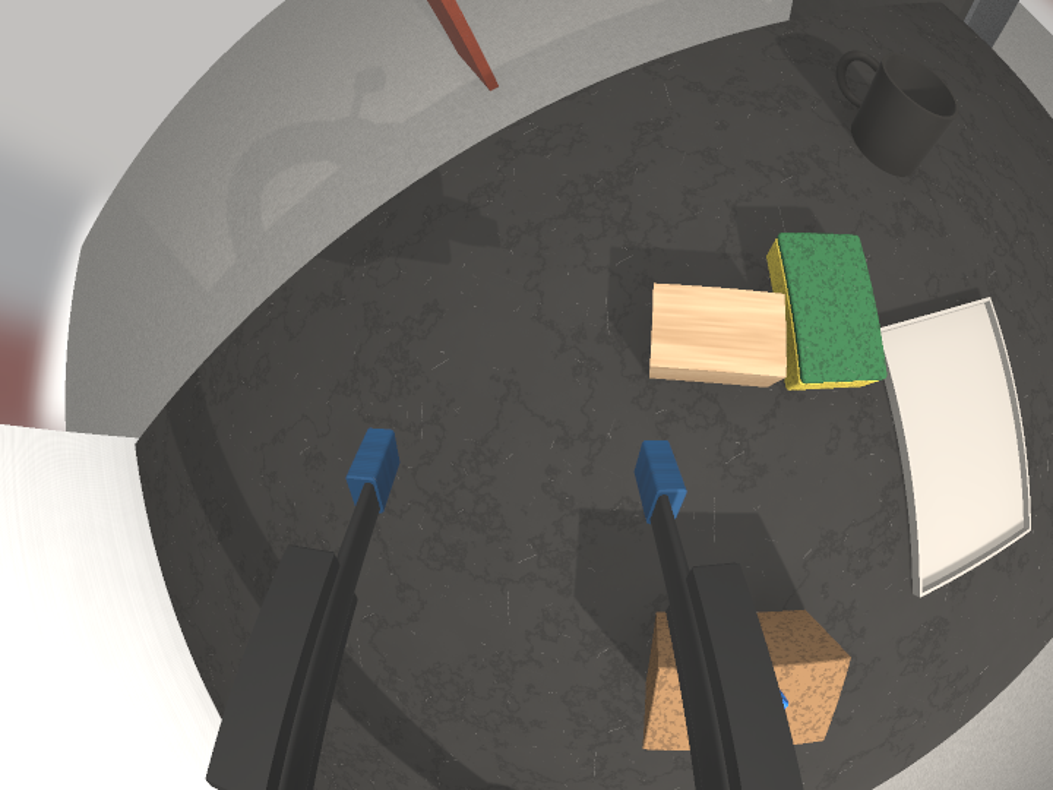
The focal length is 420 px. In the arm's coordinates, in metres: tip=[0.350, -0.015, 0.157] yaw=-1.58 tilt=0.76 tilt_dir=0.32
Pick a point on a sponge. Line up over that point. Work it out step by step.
Sponge: at (827, 310)
Going straight down, the gripper lands at: (585, 450)
Error right in the image ~ 0.168 m
Error up in the image ~ 0.093 m
Image right, in the arm's axes = (cos(yaw), sin(yaw)) = (cos(-1.58), sin(-1.58)) = (-0.009, -1.000)
Image up, in the arm's axes = (-sin(yaw), cos(yaw)) = (1.000, -0.009)
Move = error right * image right + error up * image up = 0.168 * (-0.009, -1.000) + 0.093 * (1.000, -0.009) = (0.091, -0.169) m
New position = tip + move = (0.350, -0.015) + (0.091, -0.169) = (0.441, -0.184) m
Length of the move = sqrt(0.091**2 + (-0.169)**2) = 0.192 m
Lined up before the move (within 0.02 m)? 0.192 >= 0.02, so no
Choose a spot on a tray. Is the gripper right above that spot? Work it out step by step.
Tray: at (957, 439)
Going straight down, the gripper lands at: (585, 450)
Error right in the image ~ 0.313 m
Error up in the image ~ 0.007 m
Image right, in the arm's axes = (cos(yaw), sin(yaw)) = (cos(-1.58), sin(-1.58)) = (-0.009, -1.000)
Image up, in the arm's axes = (-sin(yaw), cos(yaw)) = (1.000, -0.009)
Move = error right * image right + error up * image up = 0.313 * (-0.009, -1.000) + 0.007 * (1.000, -0.009) = (0.004, -0.313) m
New position = tip + move = (0.350, -0.015) + (0.004, -0.313) = (0.354, -0.328) m
Length of the move = sqrt(0.004**2 + (-0.313)**2) = 0.313 m
Lined up (within 0.02 m)? 0.313 >= 0.02, so no
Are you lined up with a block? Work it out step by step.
Block: at (718, 335)
Going straight down, the gripper lands at: (585, 450)
Error right in the image ~ 0.087 m
Error up in the image ~ 0.072 m
Image right, in the arm's axes = (cos(yaw), sin(yaw)) = (cos(-1.58), sin(-1.58)) = (-0.009, -1.000)
Image up, in the arm's axes = (-sin(yaw), cos(yaw)) = (1.000, -0.009)
Move = error right * image right + error up * image up = 0.087 * (-0.009, -1.000) + 0.072 * (1.000, -0.009) = (0.071, -0.088) m
New position = tip + move = (0.350, -0.015) + (0.071, -0.088) = (0.421, -0.103) m
Length of the move = sqrt(0.071**2 + (-0.088)**2) = 0.113 m
Lined up (within 0.02 m)? 0.113 >= 0.02, so no
